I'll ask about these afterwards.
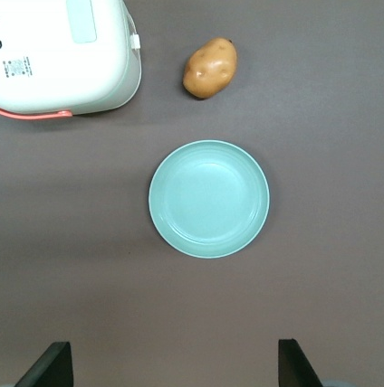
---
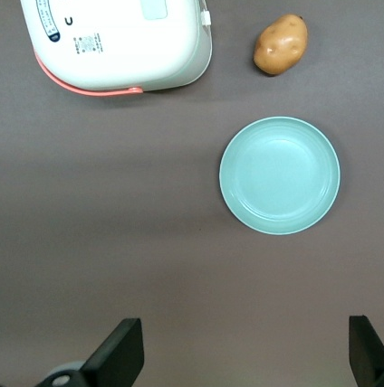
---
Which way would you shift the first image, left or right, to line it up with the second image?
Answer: Right.
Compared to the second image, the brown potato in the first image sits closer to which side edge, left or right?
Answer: Left.
